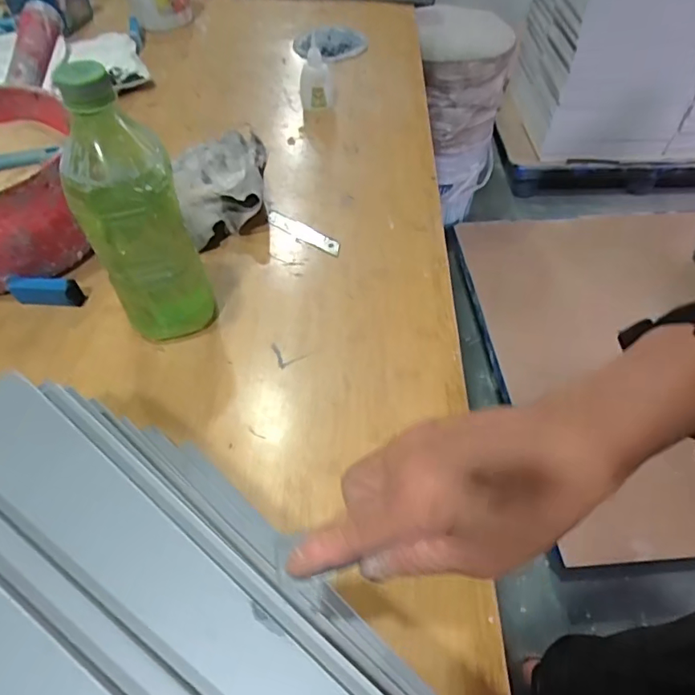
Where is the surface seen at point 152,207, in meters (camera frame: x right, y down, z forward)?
(-0.134, -0.096, 0.346)

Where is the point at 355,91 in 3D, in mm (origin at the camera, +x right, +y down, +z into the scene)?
(12, -354, 696)

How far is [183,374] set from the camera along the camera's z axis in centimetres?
42.9

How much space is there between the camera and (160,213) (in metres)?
0.35

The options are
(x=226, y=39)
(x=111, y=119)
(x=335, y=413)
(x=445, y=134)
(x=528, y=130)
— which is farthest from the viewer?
(x=528, y=130)

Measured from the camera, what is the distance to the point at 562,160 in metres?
1.68

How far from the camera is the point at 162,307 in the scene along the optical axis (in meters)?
0.41

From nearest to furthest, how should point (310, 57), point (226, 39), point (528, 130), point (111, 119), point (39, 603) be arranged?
1. point (39, 603)
2. point (111, 119)
3. point (310, 57)
4. point (226, 39)
5. point (528, 130)

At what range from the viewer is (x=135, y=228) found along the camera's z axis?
0.35 m

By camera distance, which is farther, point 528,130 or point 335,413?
point 528,130

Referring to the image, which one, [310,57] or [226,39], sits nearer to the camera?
[310,57]

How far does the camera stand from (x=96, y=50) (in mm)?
784

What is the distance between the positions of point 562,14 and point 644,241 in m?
0.73

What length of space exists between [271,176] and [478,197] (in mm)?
1288

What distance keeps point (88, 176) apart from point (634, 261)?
1432mm

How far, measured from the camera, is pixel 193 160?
0.59 meters

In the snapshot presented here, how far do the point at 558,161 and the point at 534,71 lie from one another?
0.969 feet

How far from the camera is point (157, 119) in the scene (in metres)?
0.67

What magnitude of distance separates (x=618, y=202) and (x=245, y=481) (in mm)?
1874

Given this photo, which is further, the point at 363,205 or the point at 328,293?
the point at 363,205

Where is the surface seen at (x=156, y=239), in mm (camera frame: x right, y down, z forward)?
(-138, -78, 365)

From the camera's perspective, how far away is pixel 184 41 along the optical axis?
811 mm

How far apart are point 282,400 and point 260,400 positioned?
1.9cm
